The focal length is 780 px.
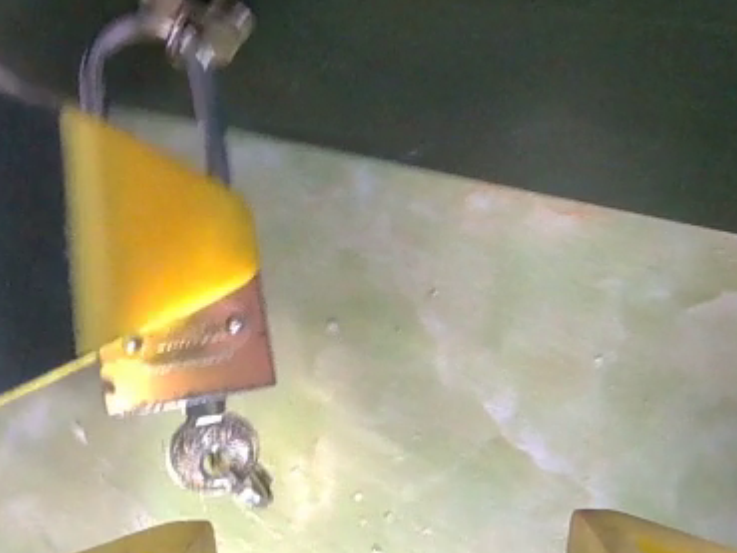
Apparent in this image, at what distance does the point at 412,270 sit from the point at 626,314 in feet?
0.17

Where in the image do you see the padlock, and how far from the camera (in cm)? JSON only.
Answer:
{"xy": [208, 352], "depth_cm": 13.5}

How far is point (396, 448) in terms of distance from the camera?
0.18 metres

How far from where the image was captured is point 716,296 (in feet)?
0.56

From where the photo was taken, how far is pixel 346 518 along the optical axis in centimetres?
18.0

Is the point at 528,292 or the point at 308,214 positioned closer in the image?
the point at 528,292

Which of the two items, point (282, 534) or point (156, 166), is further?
point (282, 534)

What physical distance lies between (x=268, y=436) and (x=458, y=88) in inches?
3.78

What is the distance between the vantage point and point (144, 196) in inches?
4.61

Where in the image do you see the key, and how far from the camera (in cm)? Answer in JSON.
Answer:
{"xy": [216, 456], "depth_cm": 13.6}

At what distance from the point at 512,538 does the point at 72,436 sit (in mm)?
117

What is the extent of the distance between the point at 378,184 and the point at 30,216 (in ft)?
0.36

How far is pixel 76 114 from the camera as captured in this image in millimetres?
110

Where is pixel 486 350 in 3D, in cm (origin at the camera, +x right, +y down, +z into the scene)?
(2.7, 1.7, 18.2)

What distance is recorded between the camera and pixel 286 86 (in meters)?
0.17

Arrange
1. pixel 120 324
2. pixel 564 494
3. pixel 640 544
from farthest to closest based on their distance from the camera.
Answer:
pixel 564 494
pixel 120 324
pixel 640 544

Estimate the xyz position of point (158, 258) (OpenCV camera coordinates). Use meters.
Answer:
(-0.032, -0.003, 0.118)

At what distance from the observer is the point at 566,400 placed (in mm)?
173

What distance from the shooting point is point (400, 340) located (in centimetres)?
18.9
